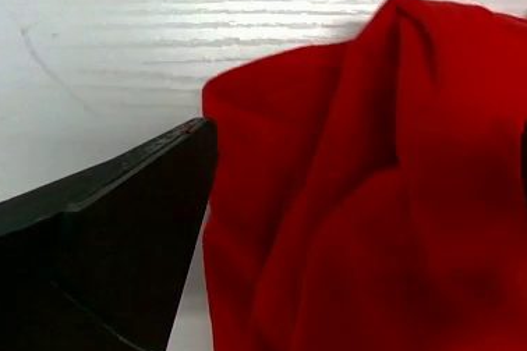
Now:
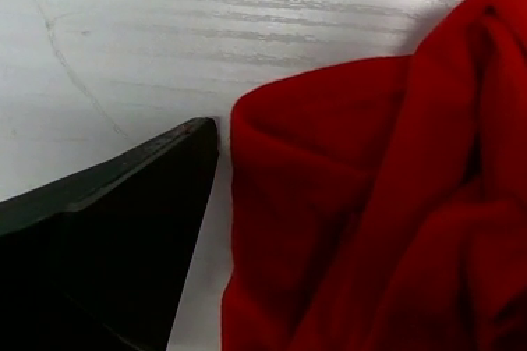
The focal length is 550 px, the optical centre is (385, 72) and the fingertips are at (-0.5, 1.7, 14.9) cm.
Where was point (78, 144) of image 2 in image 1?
[55, 122]
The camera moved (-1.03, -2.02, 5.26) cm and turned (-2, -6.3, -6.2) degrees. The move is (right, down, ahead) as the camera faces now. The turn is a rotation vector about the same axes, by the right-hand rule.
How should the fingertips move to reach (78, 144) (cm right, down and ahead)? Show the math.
Same point in image 1: (55, 122)
Lens distortion: small
Without the rotation = (55, 122) rotated by (2, 6.3, 6.2) degrees = (131, 70)
Shift in y = 70 - 144 = -74 px
Pixels from centre = 70 - 72 = -2 px
Depth = (focal length · move down - pixels from centre · move ahead) / shift = (550 · (-2.02) - (-2) · 5.26) / (-74) = (-1111 - (-10.52)) / (-74) = -1100.48 / (-74) = 14.9 cm
Right of the camera = (x - centre x) · depth / focal length = (78 - 385) · 14.9 / 550 = -8.3 cm
Down from the camera = (y - centre y) · depth / focal length = (144 - 72) · 14.9 / 550 = 2.0 cm
Offset = (right, down, depth) - fingertips = (-8.3, 2.0, 14.9) - (-0.5, 1.7, 14.9) = (-7.8, 0.3, 0.0) cm
Would the fingertips close on that exact spot? no
